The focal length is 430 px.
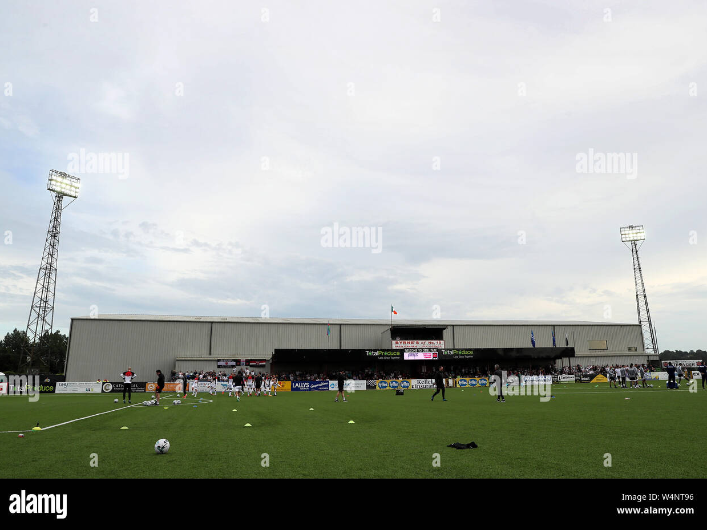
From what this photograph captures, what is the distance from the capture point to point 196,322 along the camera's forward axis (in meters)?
62.6

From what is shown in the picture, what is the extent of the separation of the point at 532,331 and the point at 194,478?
73277 millimetres

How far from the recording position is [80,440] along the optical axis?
11252 mm

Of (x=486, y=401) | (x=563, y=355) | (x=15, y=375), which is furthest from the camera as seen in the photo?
(x=563, y=355)

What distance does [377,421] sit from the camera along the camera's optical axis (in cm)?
1598

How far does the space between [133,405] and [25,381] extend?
104 feet

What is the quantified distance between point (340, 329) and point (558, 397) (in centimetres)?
4399

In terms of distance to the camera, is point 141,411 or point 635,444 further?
point 141,411

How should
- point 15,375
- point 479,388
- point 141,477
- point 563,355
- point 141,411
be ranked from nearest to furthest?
point 141,477 < point 141,411 < point 479,388 < point 15,375 < point 563,355

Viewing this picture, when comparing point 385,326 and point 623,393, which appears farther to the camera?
point 385,326

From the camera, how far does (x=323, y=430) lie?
13.2 metres

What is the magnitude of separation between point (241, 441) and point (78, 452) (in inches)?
141

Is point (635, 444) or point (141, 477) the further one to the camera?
point (635, 444)

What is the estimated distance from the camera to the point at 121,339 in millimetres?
59591

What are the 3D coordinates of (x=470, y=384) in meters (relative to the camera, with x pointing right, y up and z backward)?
(15.21, -15.63, -56.00)

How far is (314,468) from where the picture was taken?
7.68 m

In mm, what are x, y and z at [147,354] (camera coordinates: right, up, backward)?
(-28816, -12575, -60012)

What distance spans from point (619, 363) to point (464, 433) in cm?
7535

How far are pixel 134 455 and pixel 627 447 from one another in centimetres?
1049

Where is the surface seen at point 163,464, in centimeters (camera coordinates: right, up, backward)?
(-358, -376, -807)

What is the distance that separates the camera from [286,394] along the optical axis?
41305 mm

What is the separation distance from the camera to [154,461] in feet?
27.7

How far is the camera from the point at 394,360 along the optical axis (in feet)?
210
